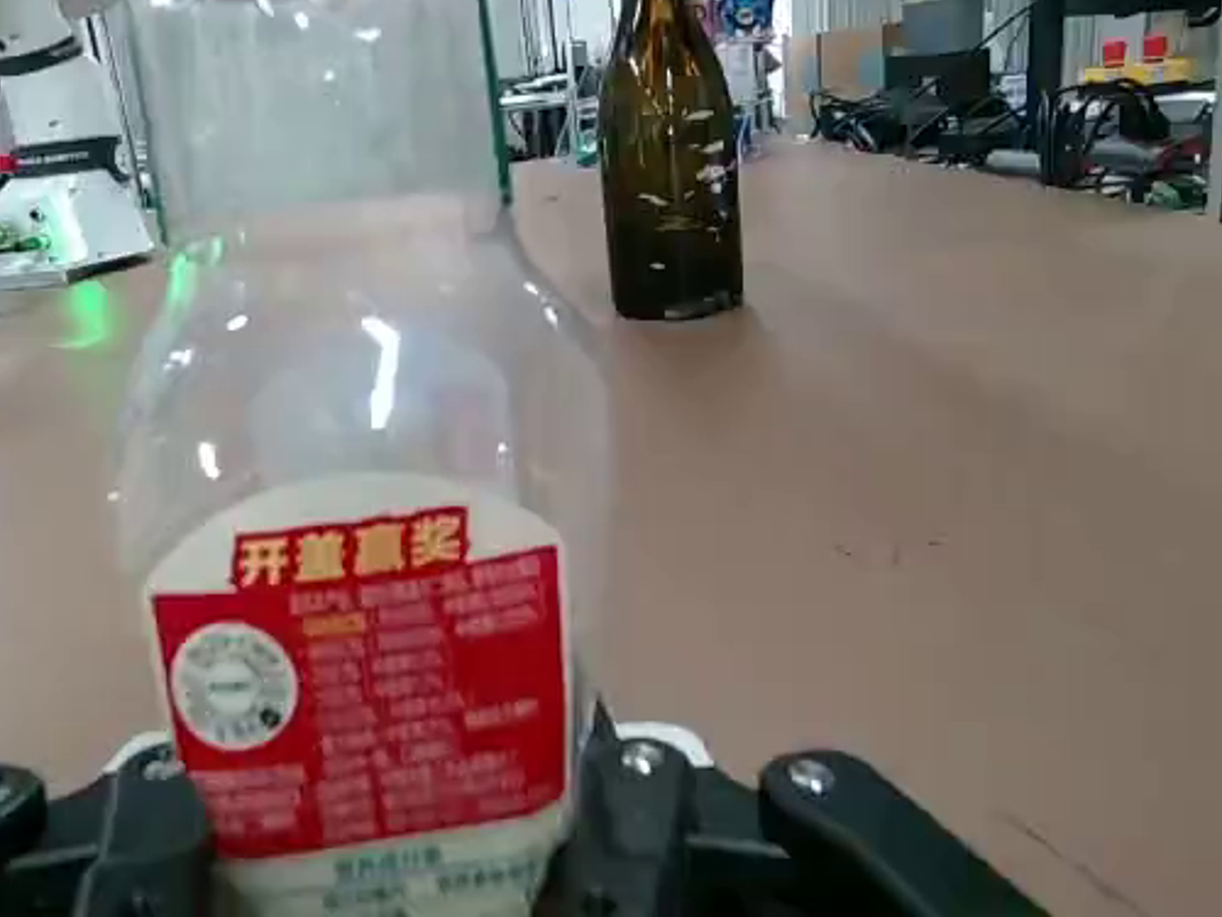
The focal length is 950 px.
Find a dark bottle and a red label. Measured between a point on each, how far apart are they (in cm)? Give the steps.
Dark bottle: pixel (665, 116), depth ≈ 56.2 cm
Red label: pixel (358, 707), depth ≈ 9.3 cm
Offset in the image plane ≈ 20.6 cm
Depth offset = 56.2 - 9.3 = 46.9 cm
Straight-line distance = sqrt(offset in the image plane^2 + depth offset^2) = sqrt(20.6^2 + 46.9^2) = 51.2 cm
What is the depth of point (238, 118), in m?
0.096
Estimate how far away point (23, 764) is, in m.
0.251
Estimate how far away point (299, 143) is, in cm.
9.7
